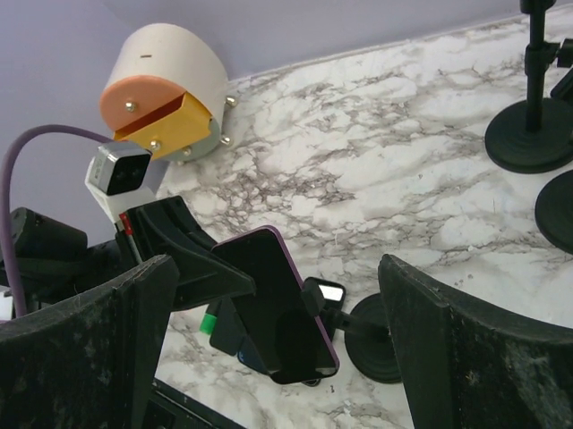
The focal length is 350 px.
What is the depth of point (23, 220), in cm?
29.8
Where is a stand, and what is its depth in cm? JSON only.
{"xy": [528, 136], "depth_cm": 44.9}
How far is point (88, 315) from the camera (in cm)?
8.5
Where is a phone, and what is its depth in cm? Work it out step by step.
Position in the image: (293, 344)
Edges: (240, 236), (308, 380)
Size in pixels = √((308 − 240)² + (380 − 236)²) = 159 px
True size ≈ 14.1 cm
Distance from the camera = focal length × true size ÷ size in pixels = 350 × 14.1 ÷ 159 = 31.0 cm
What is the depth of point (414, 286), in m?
0.106
